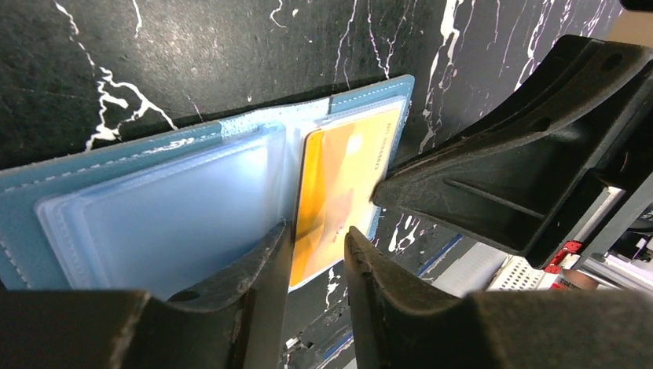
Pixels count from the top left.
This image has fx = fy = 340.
Operator: What's the distance from my viewpoint to the thin orange credit card @ (343,177)? Reply in plain English.
Robot: Estimated at 15.7 cm.
Operator: what depth is the black marbled table @ (189,59) at
Reply in plain English.
Robot: The camera is 8.8 cm from the black marbled table @ (189,59).
Operator: How much farther off is the spot at pixel (460,19) than the spot at pixel (104,217)? Reply in plain English.
Robot: Approximately 8.1 cm.
Operator: Depth to the spot at pixel (512,60), please. Reply in plain English.
Robot: Around 24.7 cm.
Operator: How far off is the black marbled table @ (189,59) from the thin orange credit card @ (343,177)? Reply in plain English.
Robot: Roughly 8.6 cm in a straight line.
Operator: The spot at pixel (313,222) — depth? Reply in plain English.
Robot: About 15.9 cm.
Operator: Please identify which of the spot at pixel (490,221) and the spot at pixel (76,75) is nearest the camera. Reply in plain English.
Robot: The nearer one is the spot at pixel (76,75).
